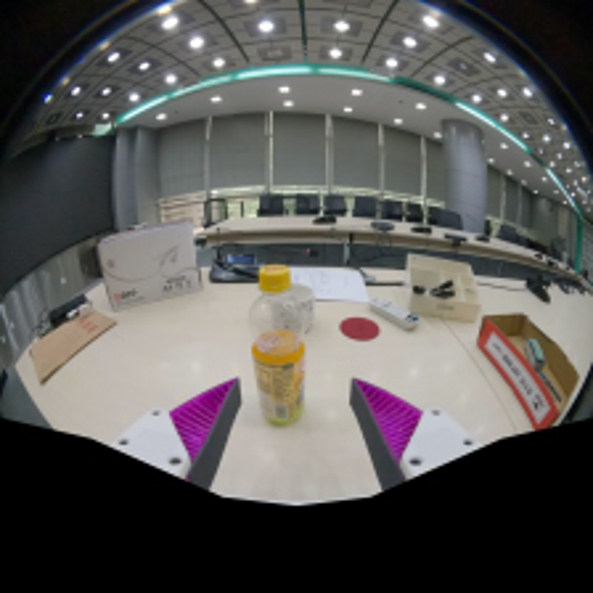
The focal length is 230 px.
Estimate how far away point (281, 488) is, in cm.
19.2
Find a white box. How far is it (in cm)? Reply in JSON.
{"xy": [149, 263], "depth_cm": 56.5}
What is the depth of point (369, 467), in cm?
21.2
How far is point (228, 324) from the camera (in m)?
0.519
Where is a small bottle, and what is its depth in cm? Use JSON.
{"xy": [276, 319], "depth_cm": 21.7}
